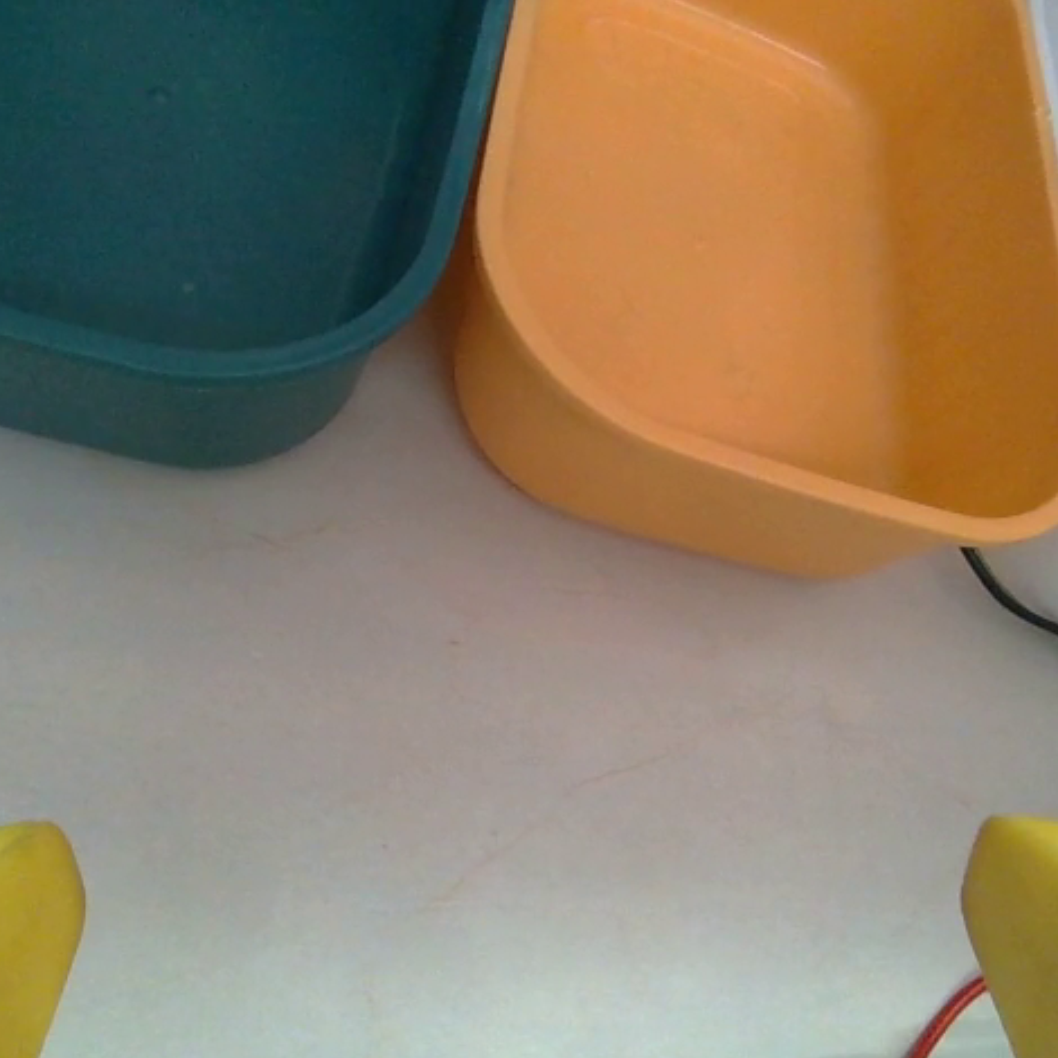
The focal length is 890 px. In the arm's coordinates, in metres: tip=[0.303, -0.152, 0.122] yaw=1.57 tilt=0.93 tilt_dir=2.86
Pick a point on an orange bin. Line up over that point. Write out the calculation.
Orange bin: pixel (777, 329)
Spot straight below the gripper: (347, 903)
Gap right in the picture ≈ 0.125 m
Gap up in the picture ≈ 0.169 m
Picture right, in the arm's axes = (cos(yaw), sin(yaw)) = (cos(1.57), sin(1.57)) = (0.001, 1.000)
Picture up, in the arm's axes = (-sin(yaw), cos(yaw)) = (-1.000, 0.001)
Move = gap right · picture right + gap up · picture up = 0.125 · (0.001, 1.000) + 0.169 · (-1.000, 0.001) = (-0.169, 0.125) m
Target = tip + move = (0.303, -0.152) + (-0.169, 0.125) = (0.134, -0.027) m
Length of the move = √((-0.169)² + 0.125²) = 0.210 m
Lined up to begin with (within 0.02 m)? 0.210 ≥ 0.02, so no
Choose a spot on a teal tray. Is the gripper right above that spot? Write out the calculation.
Teal tray: pixel (131, 228)
Spot straight below the gripper: (347, 903)
Gap right in the picture ≈ -0.067 m
Gap up in the picture ≈ 0.160 m
Picture right, in the arm's axes = (cos(yaw), sin(yaw)) = (cos(1.57), sin(1.57)) = (0.001, 1.000)
Picture up, in the arm's axes = (-sin(yaw), cos(yaw)) = (-1.000, 0.001)
Move = gap right · picture right + gap up · picture up = -0.067 · (0.001, 1.000) + 0.160 · (-1.000, 0.001) = (-0.160, -0.067) m
Target = tip + move = (0.303, -0.152) + (-0.160, -0.067) = (0.143, -0.219) m
Length of the move = √((-0.160)² + (-0.067)²) = 0.173 m
Lined up (within 0.02 m)? 0.173 ≥ 0.02, so no
